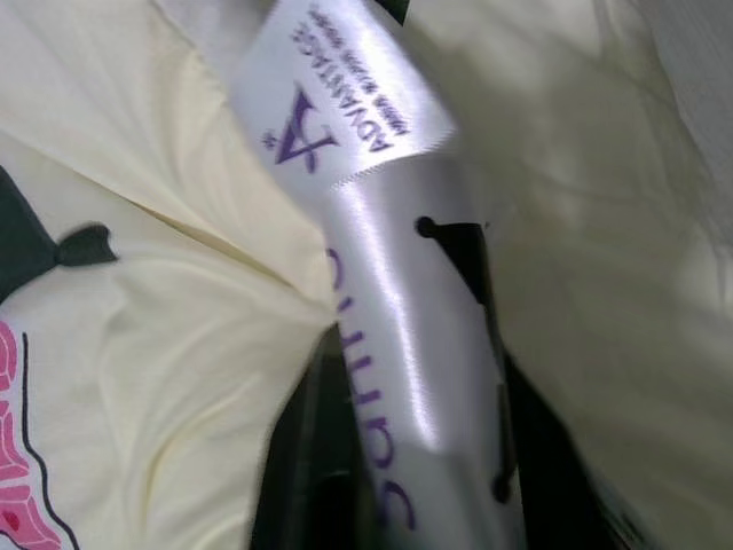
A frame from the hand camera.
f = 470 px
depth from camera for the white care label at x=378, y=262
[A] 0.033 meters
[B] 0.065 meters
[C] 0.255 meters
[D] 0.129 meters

[B] 0.065 meters

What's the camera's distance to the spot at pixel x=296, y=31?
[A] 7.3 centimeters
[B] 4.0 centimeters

[A] 7.3 centimeters

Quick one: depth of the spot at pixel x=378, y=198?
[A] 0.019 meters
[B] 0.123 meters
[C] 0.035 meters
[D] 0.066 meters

[D] 0.066 meters

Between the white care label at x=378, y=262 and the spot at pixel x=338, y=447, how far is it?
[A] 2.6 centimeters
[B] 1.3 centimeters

[A] 2.6 centimeters

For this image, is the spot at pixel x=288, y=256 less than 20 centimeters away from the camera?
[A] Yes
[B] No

[A] Yes

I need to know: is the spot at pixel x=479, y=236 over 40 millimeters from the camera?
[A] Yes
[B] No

[A] Yes

